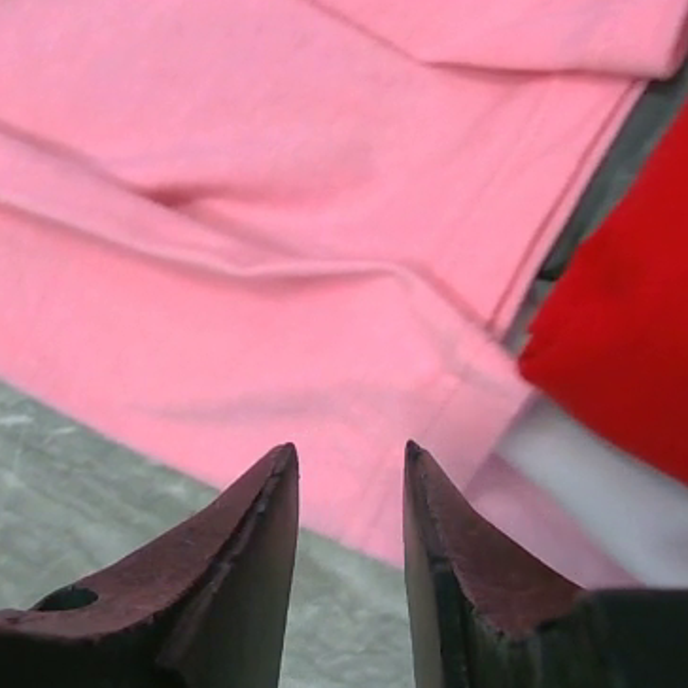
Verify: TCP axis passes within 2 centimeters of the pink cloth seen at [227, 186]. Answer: No
